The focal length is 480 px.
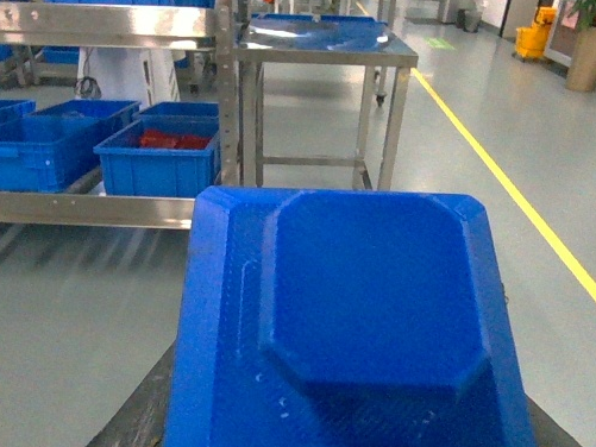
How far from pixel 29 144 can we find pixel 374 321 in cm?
165.1

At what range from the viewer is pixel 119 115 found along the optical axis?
1997 millimetres

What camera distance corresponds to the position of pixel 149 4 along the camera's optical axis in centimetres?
120.1

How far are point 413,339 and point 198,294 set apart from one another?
0.095 ft

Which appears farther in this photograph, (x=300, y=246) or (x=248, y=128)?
(x=248, y=128)

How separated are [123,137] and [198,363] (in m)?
1.718

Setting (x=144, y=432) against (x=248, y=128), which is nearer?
(x=144, y=432)

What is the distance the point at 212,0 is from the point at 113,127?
665 mm

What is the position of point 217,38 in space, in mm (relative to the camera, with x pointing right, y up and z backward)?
(-229, 522, -1352)

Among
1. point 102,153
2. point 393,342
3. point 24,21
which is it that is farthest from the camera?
point 102,153

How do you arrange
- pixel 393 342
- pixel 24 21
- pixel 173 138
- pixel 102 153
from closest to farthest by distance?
pixel 393 342 → pixel 24 21 → pixel 102 153 → pixel 173 138

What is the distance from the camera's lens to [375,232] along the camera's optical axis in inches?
2.65

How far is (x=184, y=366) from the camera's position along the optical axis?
0.063m

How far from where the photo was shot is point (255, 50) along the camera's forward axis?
1.442 metres

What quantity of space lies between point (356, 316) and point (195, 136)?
1881 millimetres

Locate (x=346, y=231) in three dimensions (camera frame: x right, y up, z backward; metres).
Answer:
(0.007, -0.001, -0.066)

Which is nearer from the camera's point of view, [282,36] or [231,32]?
[231,32]

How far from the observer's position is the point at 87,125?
1840mm

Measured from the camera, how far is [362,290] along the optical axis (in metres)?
0.063

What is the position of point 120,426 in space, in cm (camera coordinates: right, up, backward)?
(-2.5, -2.8, -6.6)

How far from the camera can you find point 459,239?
68 millimetres

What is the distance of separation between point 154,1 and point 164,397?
1319mm

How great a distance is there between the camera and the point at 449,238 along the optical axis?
0.225 feet
